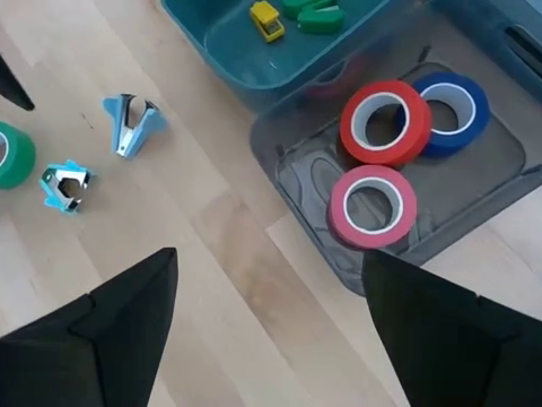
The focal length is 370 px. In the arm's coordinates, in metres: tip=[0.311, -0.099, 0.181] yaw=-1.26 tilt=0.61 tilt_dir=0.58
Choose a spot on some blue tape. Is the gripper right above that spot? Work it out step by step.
Blue tape: at (452, 106)
Where the gripper would land: (297, 277)
Error right in the image ≈ 0.129 m
Error up in the image ≈ 0.133 m
Image right, in the arm's axes = (cos(yaw), sin(yaw)) = (cos(-1.26), sin(-1.26)) = (0.306, -0.952)
Image up, in the arm's axes = (-sin(yaw), cos(yaw)) = (0.952, 0.306)
Move = error right × image right + error up × image up = 0.129 × (0.306, -0.952) + 0.133 × (0.952, 0.306) = (0.166, -0.082) m
Target = tip + move = (0.311, -0.099) + (0.166, -0.082) = (0.477, -0.181) m
Distance to move = √(0.166² + (-0.082)²) = 0.185 m
Lined up (within 0.02 m)? 0.185 ≥ 0.02, so no
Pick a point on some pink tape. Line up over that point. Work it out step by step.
Pink tape: at (374, 204)
Where the gripper would land: (297, 277)
Error right in the image ≈ 0.064 m
Error up in the image ≈ 0.058 m
Image right, in the arm's axes = (cos(yaw), sin(yaw)) = (cos(-1.26), sin(-1.26)) = (0.306, -0.952)
Image up, in the arm's axes = (-sin(yaw), cos(yaw)) = (0.952, 0.306)
Move = error right × image right + error up × image up = 0.064 × (0.306, -0.952) + 0.058 × (0.952, 0.306) = (0.075, -0.043) m
Target = tip + move = (0.311, -0.099) + (0.075, -0.043) = (0.386, -0.142) m
Distance to move = √(0.075² + (-0.043)²) = 0.086 m
Lined up already (within 0.02 m)? 0.086 ≥ 0.02, so no
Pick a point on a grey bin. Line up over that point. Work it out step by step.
Grey bin: at (495, 185)
Where the gripper would land: (297, 277)
Error right in the image ≈ 0.155 m
Error up in the image ≈ 0.069 m
Image right, in the arm's axes = (cos(yaw), sin(yaw)) = (cos(-1.26), sin(-1.26)) = (0.306, -0.952)
Image up, in the arm's axes = (-sin(yaw), cos(yaw)) = (0.952, 0.306)
Move = error right × image right + error up × image up = 0.155 × (0.306, -0.952) + 0.069 × (0.952, 0.306) = (0.113, -0.126) m
Target = tip + move = (0.311, -0.099) + (0.113, -0.126) = (0.424, -0.225) m
Distance to move = √(0.113² + (-0.126)²) = 0.169 m
Lined up already (within 0.02 m)? 0.169 ≥ 0.02, so no
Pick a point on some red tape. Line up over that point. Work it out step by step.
Red tape: at (384, 120)
Where the gripper would land: (297, 277)
Error right in the image ≈ 0.076 m
Error up in the image ≈ 0.127 m
Image right, in the arm's axes = (cos(yaw), sin(yaw)) = (cos(-1.26), sin(-1.26)) = (0.306, -0.952)
Image up, in the arm's axes = (-sin(yaw), cos(yaw)) = (0.952, 0.306)
Move = error right × image right + error up × image up = 0.076 × (0.306, -0.952) + 0.127 × (0.952, 0.306) = (0.144, -0.033) m
Target = tip + move = (0.311, -0.099) + (0.144, -0.033) = (0.455, -0.132) m
Distance to move = √(0.144² + (-0.033)²) = 0.148 m
Lined up already (within 0.02 m)? 0.148 ≥ 0.02, so no
